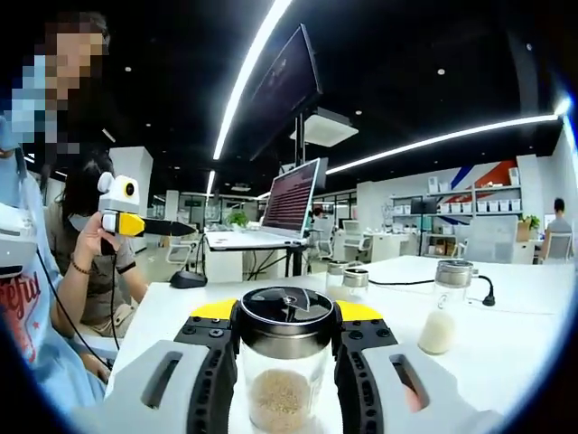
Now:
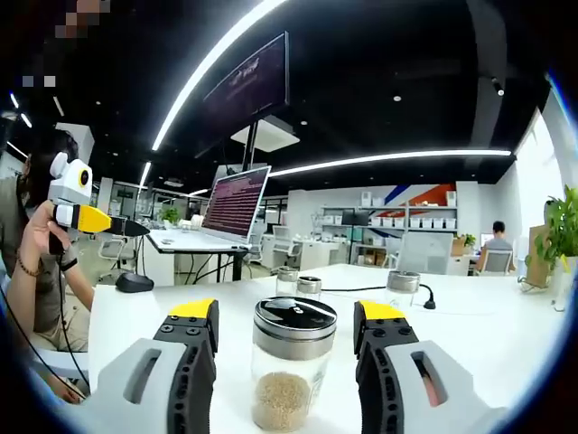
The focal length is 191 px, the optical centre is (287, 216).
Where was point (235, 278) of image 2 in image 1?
[295, 274]
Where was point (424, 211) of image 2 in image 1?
[490, 192]
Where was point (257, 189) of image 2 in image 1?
[309, 183]
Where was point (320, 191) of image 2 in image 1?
[386, 181]
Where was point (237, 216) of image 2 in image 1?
[293, 212]
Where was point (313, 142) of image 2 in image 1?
[372, 131]
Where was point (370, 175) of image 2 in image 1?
[434, 159]
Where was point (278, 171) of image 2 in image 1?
[343, 165]
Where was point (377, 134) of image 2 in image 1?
[432, 114]
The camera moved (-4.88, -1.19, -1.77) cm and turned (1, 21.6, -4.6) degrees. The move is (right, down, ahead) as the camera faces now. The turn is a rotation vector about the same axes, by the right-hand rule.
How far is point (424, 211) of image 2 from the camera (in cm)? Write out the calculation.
Match in image 1: (490, 192)
Lens distortion: too large to triangulate
Estimated depth ~ 401.3 cm
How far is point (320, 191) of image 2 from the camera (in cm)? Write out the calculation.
Match in image 1: (386, 181)
Lens distortion: too large to triangulate
Estimated depth ~ 575.7 cm
